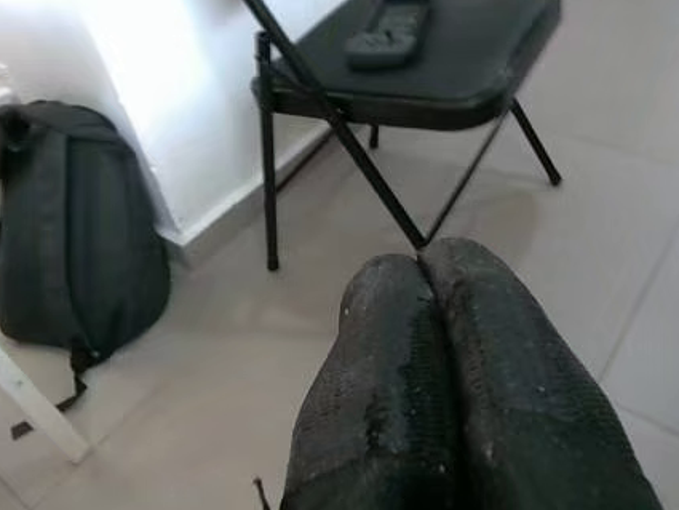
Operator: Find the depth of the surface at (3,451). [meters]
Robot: ~1.020m
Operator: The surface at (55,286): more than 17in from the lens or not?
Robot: Yes
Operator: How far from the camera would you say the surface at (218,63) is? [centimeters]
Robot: ~108.2cm
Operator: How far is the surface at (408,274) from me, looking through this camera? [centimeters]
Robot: ~8.5cm
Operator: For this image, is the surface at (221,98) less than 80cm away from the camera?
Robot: No
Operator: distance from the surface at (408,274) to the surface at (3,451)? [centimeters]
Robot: ~110.1cm
